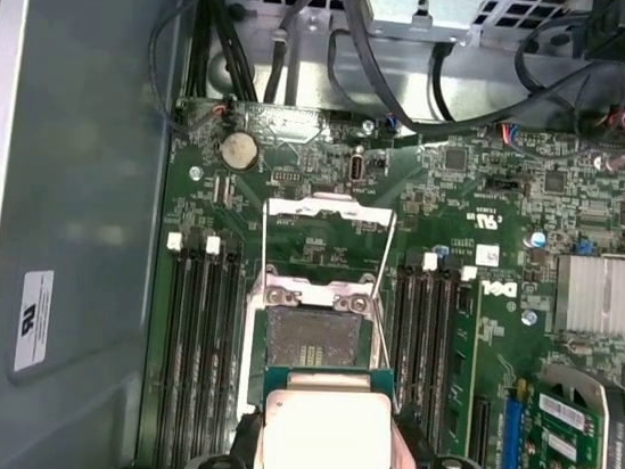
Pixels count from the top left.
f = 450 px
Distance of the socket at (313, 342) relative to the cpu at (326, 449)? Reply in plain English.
The distance separating the cpu at (326, 449) and the socket at (313, 342) is roughly 100mm.
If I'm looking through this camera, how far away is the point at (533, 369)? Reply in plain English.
Measured from the camera, the point at (533, 369) is 254mm away.
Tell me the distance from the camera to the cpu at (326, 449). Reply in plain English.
The cpu at (326, 449) appears at a camera distance of 149mm.
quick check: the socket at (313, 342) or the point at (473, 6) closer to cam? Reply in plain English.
From the camera's viewpoint, the closer of the socket at (313, 342) and the point at (473, 6) is the point at (473, 6).
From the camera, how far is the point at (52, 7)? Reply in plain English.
Along the camera's viewing axis, the point at (52, 7) is 130mm out.
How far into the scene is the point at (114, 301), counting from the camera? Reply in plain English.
Relative to the camera, the point at (114, 301) sits at a depth of 201mm.
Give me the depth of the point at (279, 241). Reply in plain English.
The estimated depth of the point at (279, 241) from the camera is 254mm.
